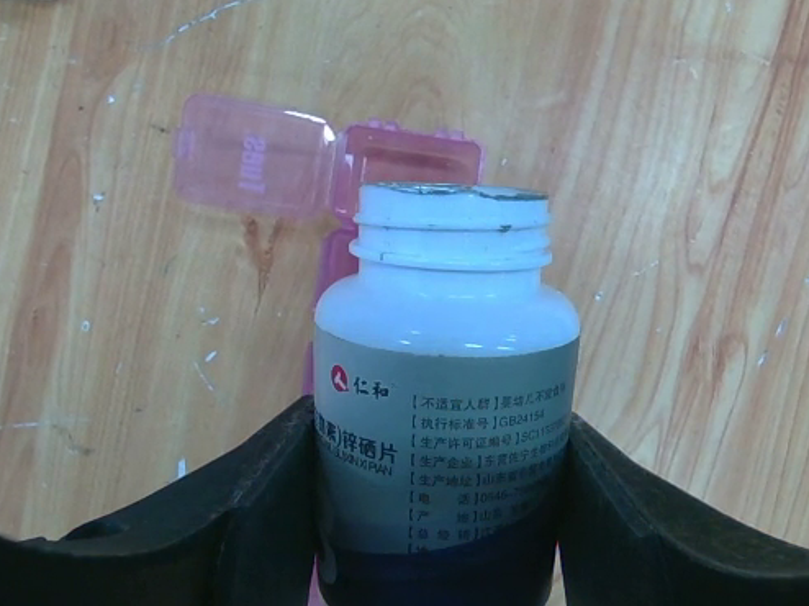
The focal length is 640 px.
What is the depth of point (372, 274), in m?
0.109
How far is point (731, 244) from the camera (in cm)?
19.1
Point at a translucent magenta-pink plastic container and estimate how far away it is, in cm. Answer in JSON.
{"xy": [249, 158], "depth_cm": 16.8}
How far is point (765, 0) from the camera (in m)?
0.186
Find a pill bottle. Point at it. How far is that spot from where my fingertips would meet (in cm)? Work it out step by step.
Where the fingertips would meet: at (440, 416), depth ≈ 14.9 cm
Pill bottle: at (446, 348), depth ≈ 10.1 cm
Ahead = object depth − fingertip depth = 10.1 − 14.9 = -4.8 cm
Right of the fingertips ≈ 0.1 cm
Down from the fingertips ≈ -1.7 cm
Total distance = √(ahead² + right² + down²) = √((-4.8)² + 0.1² + (-1.7)²) = 5.1 cm
